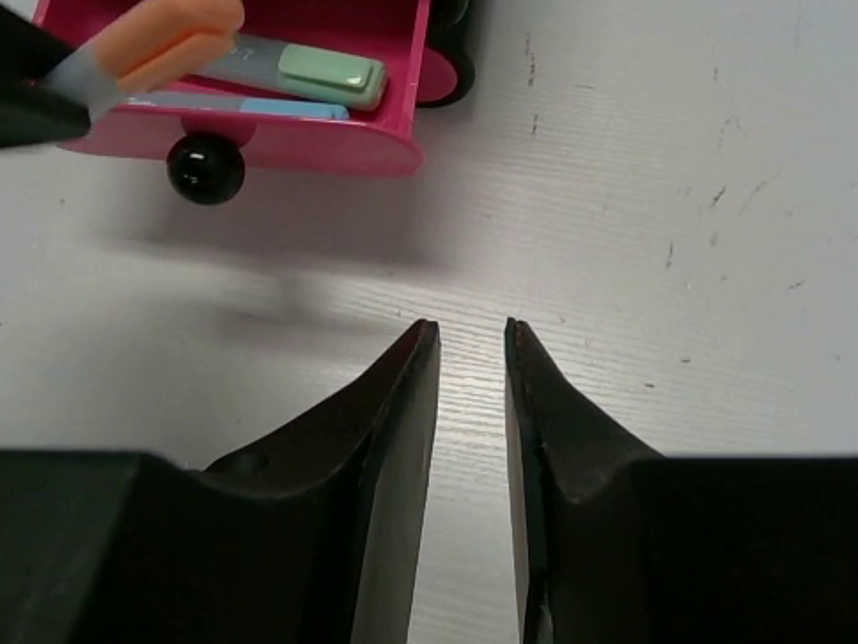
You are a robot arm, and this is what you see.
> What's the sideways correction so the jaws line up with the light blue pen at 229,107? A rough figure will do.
4 in to the left or so.
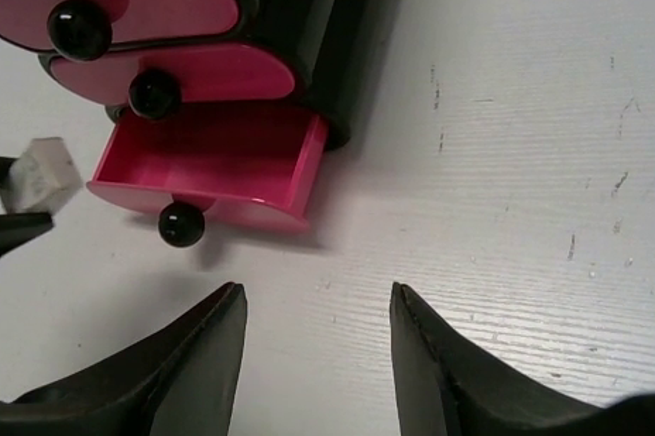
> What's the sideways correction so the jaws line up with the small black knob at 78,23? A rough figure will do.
5 in to the left or so.
